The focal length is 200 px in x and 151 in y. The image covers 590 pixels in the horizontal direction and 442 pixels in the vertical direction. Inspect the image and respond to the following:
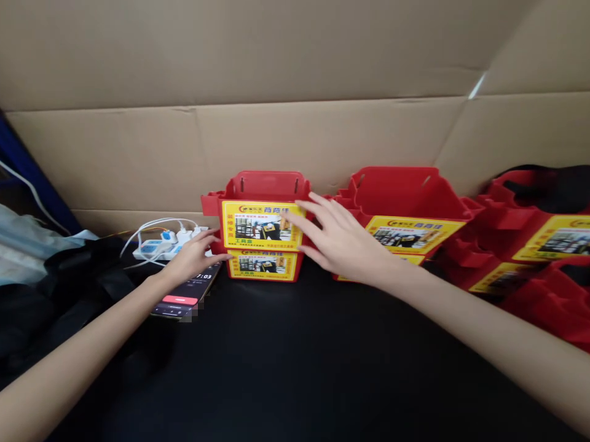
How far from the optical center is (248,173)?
1.187ft

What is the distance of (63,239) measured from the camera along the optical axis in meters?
0.318

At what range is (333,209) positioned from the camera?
0.250 m

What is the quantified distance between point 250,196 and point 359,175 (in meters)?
0.202

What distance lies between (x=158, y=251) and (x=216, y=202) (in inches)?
10.24

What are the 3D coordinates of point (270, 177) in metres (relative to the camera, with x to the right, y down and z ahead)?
(-0.047, -0.110, 0.370)

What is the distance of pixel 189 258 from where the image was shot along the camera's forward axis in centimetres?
28.1

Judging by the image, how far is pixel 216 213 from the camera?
29.8cm

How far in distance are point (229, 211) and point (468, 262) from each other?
17.28 inches

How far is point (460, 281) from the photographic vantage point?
1.455 ft

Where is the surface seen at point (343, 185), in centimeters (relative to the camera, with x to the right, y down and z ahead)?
(9.3, -9.4, 40.6)

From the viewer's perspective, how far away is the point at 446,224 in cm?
32.1

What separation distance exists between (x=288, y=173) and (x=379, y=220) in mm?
187

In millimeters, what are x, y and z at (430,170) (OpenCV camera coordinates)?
(221, -114, 370)

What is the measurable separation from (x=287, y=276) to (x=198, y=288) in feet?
0.574

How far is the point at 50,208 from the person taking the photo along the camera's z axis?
0.387m

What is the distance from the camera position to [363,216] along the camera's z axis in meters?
0.312
